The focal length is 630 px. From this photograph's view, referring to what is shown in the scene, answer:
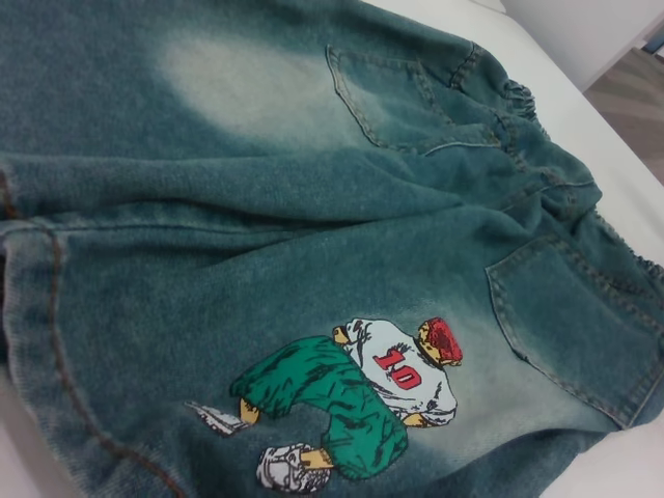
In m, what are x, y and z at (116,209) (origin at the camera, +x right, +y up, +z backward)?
(-0.070, 0.015, -0.212)

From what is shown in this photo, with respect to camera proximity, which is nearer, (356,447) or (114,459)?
(114,459)

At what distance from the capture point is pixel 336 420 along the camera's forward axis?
0.225 meters

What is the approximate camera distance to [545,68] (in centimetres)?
81.2

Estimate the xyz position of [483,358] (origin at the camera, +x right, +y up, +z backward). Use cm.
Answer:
(7.9, -5.3, -31.9)

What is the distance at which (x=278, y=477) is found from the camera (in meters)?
0.199

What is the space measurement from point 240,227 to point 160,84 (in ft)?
0.332

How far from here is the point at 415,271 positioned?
332 mm

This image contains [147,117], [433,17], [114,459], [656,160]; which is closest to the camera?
[114,459]

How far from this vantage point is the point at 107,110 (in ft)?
0.901

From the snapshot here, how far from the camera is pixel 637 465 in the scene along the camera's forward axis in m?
0.349

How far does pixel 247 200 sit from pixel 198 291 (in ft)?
0.139

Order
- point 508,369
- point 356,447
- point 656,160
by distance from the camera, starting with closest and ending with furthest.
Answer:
point 356,447 → point 508,369 → point 656,160

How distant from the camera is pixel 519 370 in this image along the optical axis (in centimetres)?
32.4

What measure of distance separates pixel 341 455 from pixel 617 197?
1.741ft

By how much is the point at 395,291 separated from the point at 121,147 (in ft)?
0.473

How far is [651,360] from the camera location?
0.401 meters

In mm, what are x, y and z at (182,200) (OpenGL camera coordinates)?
(-53, 19, -231)

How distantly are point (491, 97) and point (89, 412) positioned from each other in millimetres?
457

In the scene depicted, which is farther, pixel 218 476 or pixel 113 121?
pixel 113 121

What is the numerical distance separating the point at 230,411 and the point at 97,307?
0.181ft

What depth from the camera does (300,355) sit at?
0.245 m

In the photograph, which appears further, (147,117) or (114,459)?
(147,117)
